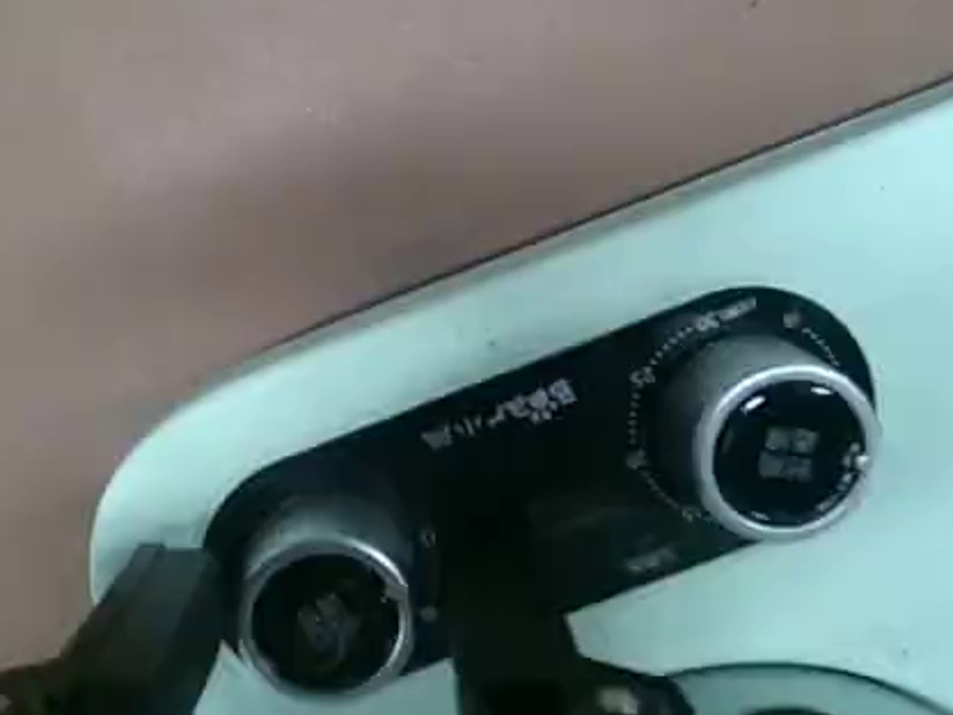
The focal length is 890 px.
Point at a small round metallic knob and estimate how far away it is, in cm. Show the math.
Position in the image: (768, 434)
Edges: (672, 383), (858, 495)
Size in the image = √((858 − 672)² + (495 − 383)²) = 217 px
Actual size ≈ 3.6 cm
Depth = focal length × actual size ÷ size in the image = 890 × 3.6 ÷ 217 = 14.8 cm
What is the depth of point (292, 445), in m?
0.17
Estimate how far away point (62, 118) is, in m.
0.21
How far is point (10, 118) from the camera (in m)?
0.21
